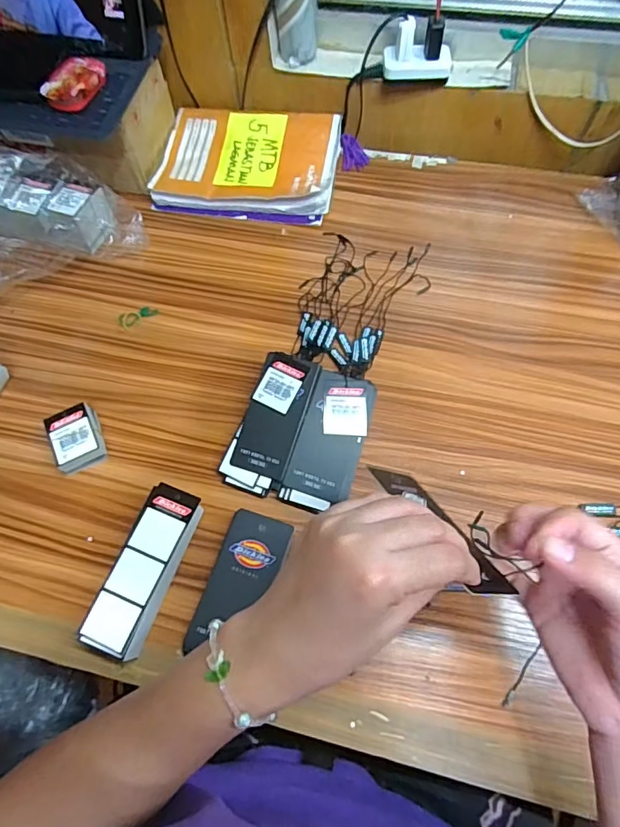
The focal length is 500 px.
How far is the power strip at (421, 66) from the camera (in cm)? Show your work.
Opposite edges: (382, 64), (452, 63)
Actual span ≈ 7.6 cm
Span in pixels = √((452 - 382)² + (64 - 63)²) = 70 px
Distance from the camera = focal length × actual span / span in pixels = 500 × 7.6 / 70 = 54.3 cm
